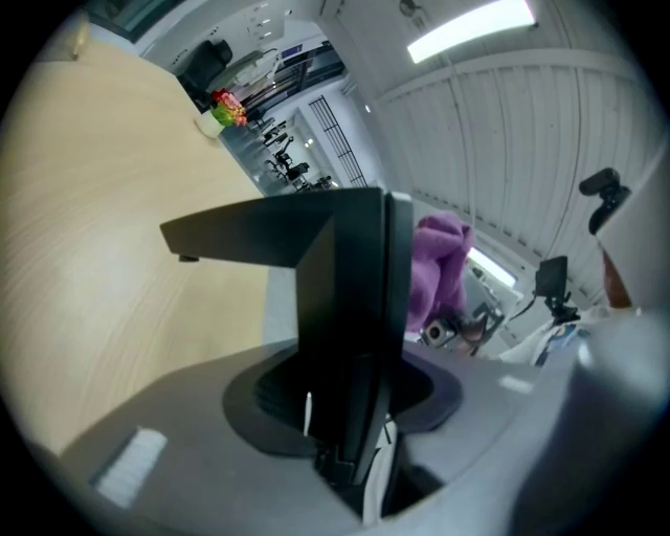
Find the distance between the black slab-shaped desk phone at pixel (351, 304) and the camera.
0.061 meters.
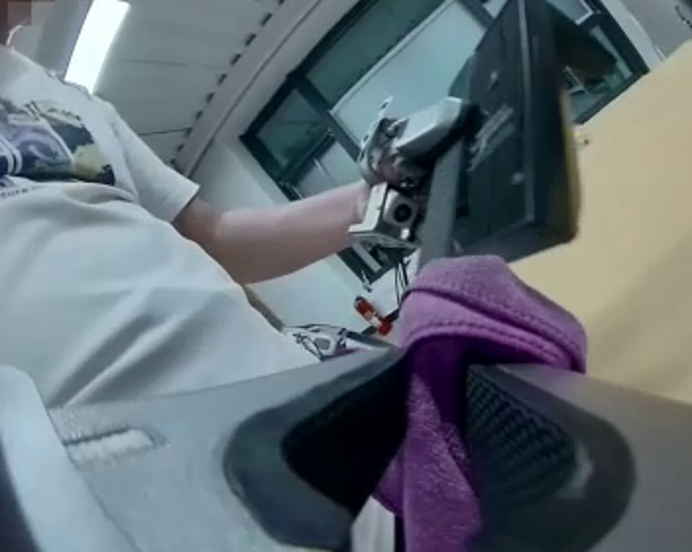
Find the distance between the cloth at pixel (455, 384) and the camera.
0.099 meters.
